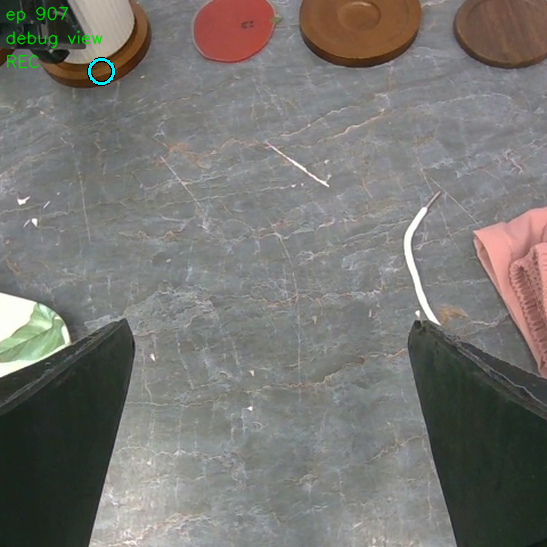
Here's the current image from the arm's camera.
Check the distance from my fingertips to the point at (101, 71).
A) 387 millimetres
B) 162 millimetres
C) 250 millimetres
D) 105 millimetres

A) 387 millimetres

